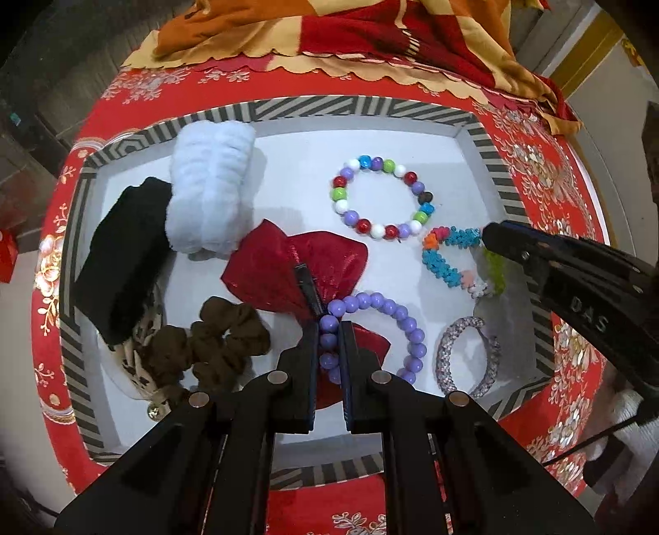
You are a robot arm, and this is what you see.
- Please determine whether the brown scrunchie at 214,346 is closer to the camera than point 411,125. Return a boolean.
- True
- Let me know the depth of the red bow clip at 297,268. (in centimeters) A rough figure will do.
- 13 centimeters.
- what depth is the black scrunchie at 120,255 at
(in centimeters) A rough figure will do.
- 11 centimeters.
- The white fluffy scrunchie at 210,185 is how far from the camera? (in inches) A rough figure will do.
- 5 inches.
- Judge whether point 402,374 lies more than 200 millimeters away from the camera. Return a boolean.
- False
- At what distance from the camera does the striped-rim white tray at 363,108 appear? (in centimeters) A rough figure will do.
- 16 centimeters.
